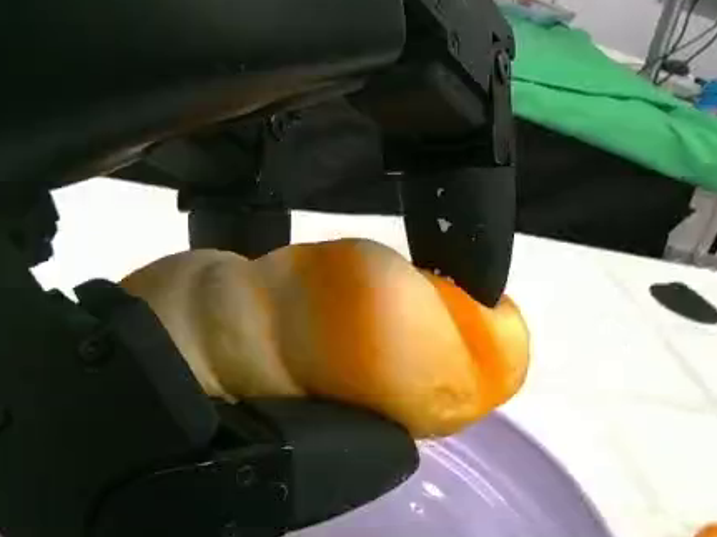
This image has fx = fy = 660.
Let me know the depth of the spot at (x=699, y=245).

about 75.3cm

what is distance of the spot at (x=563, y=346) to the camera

about 40.3cm

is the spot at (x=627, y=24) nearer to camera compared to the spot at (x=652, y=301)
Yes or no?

no

